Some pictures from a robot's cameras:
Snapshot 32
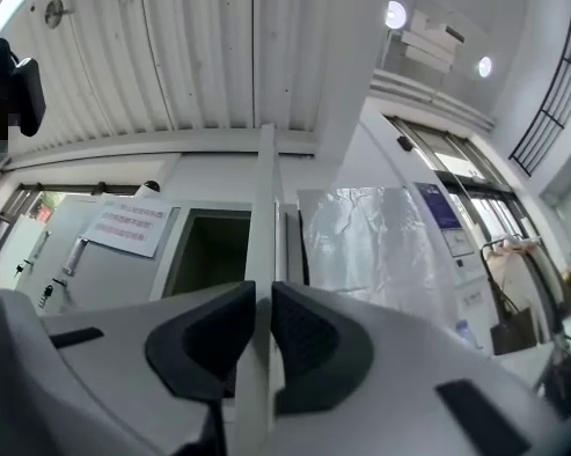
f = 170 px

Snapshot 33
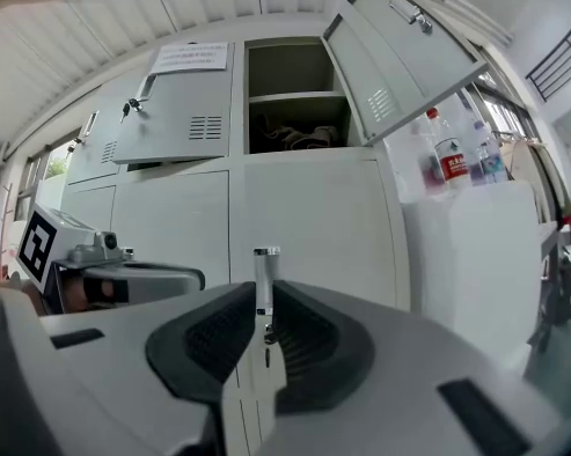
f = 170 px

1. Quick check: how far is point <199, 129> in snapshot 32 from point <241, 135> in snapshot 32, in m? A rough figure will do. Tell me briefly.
Just about 0.4m.
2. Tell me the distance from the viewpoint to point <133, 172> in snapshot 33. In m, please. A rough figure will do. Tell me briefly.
Looks like 0.3m.
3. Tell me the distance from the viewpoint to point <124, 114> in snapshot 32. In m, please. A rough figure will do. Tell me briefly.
I'd say 1.0m.
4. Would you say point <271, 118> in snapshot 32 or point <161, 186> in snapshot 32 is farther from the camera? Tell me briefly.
Farther: point <271, 118> in snapshot 32
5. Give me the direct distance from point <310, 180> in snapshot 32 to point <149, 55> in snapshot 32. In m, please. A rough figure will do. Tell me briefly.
Just about 1.5m.
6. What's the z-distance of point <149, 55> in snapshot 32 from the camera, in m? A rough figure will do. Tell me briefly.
That's 0.6m.
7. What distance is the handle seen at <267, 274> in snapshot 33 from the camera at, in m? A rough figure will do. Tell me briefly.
The camera is 0.3m from the handle seen at <267, 274> in snapshot 33.
